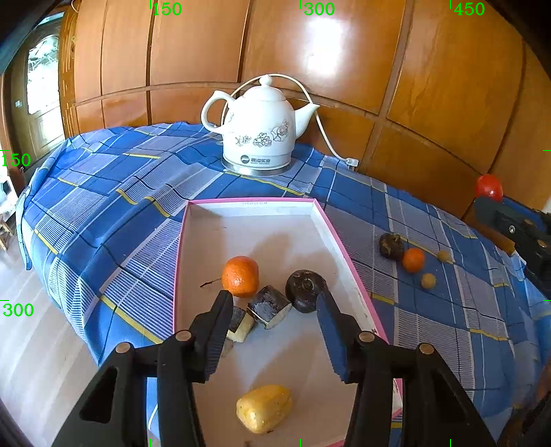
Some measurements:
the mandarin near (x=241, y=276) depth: 19.1 cm
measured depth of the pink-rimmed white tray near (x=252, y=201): 29.3 cm
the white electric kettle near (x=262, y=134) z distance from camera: 34.5 cm
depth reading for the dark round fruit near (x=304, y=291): 20.4 cm
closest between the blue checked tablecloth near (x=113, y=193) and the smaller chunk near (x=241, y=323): the smaller chunk
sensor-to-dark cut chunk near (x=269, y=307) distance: 17.5 cm
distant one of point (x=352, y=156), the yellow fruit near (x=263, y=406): point (x=352, y=156)
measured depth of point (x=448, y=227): 41.6 cm
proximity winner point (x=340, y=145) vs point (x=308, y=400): point (x=308, y=400)
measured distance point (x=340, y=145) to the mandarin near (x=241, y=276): 47.0 cm
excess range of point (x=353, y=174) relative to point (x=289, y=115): 13.4 cm
